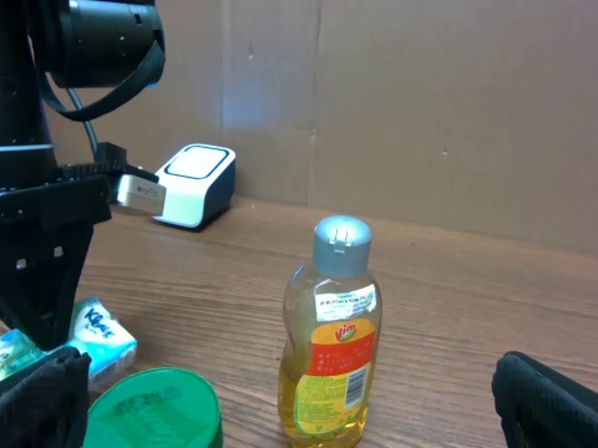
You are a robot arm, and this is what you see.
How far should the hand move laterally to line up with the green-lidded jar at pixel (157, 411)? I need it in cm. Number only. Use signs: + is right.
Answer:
-7.2
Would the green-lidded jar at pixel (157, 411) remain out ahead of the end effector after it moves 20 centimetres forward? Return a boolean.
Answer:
false
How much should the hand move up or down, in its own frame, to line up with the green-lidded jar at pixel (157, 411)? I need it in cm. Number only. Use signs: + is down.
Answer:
9.8
